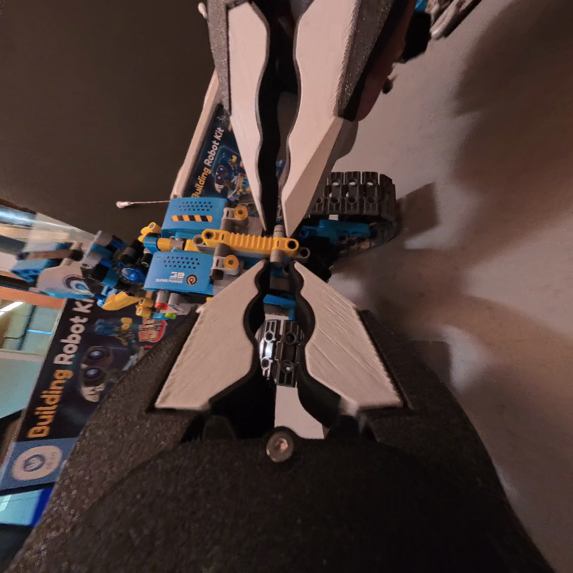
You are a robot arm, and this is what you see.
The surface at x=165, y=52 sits 35.1 cm from the camera.
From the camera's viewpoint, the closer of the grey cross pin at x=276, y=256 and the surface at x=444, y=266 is the grey cross pin at x=276, y=256.
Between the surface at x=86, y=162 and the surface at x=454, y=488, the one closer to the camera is the surface at x=454, y=488.
